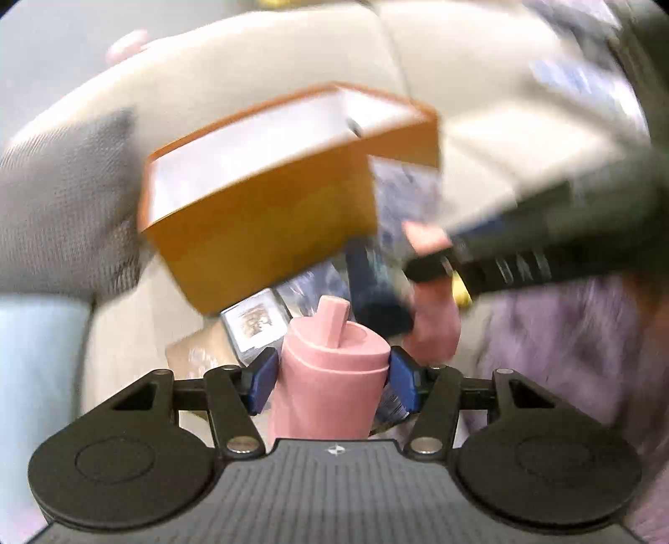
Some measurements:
Give a pixel on an open orange box, and its distance along the optical axis in inches. x=259, y=217, 9.8 inches
Say how far pixel x=215, y=178 is from the matte pink bottle at x=334, y=347. [inches] Reply in plain English. The Euclidean distance from pixel x=215, y=178 to the matte pink bottle at x=334, y=347 measures 14.2 inches.
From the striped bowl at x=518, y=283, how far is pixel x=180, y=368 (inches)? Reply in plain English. I can't see the striped bowl here.
ok so pixel x=319, y=430 and pixel x=418, y=72, which one is further away from the camera in this shot
Reply in plain English. When pixel x=319, y=430 and pixel x=418, y=72 are compared by camera distance, the farther is pixel x=418, y=72.
For this image, is pixel x=558, y=94 less than 50 inches away from the camera? Answer yes or no. Yes
